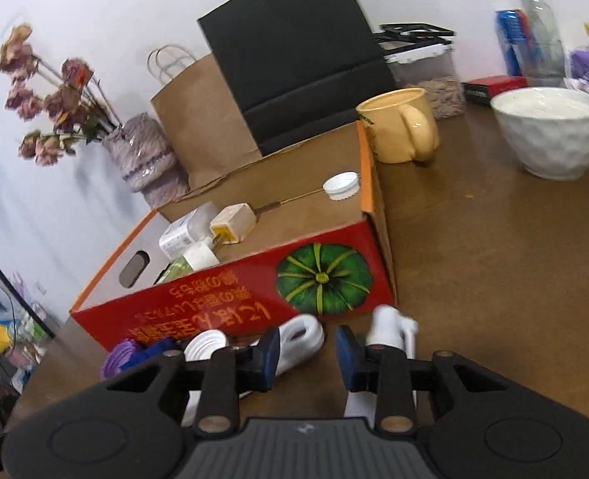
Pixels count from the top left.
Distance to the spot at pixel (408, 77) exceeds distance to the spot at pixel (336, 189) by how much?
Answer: The gap is 2.8 inches.
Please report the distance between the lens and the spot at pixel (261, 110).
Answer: It's about 19.4 inches away.
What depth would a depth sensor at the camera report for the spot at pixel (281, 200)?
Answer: It's 16.3 inches away.
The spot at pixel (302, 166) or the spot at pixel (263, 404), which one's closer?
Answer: The spot at pixel (263, 404) is nearer the lens.
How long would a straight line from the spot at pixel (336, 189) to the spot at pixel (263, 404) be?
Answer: About 9.5 inches apart.
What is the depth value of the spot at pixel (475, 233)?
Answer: Close to 8.2 inches.
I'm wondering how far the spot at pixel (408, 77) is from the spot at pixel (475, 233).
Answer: About 12.8 inches.
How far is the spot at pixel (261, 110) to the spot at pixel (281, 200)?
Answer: roughly 7.4 inches
